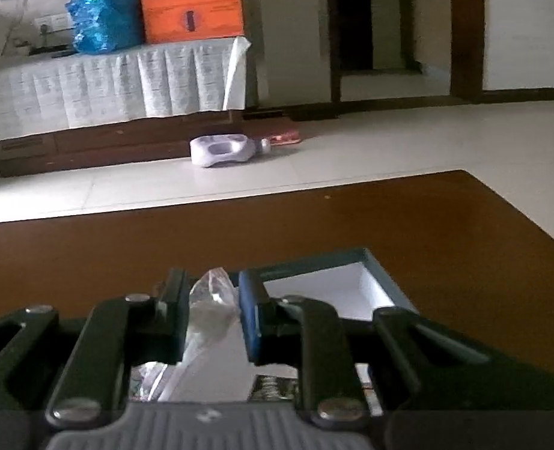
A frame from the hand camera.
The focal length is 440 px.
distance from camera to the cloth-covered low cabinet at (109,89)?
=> Approximately 178 cm
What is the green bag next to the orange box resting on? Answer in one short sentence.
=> The bag is blue, not green, and it rests on a cloth-covered surface.
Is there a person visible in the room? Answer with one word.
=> No
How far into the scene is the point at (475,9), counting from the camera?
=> Approximately 246 cm
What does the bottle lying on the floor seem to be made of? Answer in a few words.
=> Light purple plastic
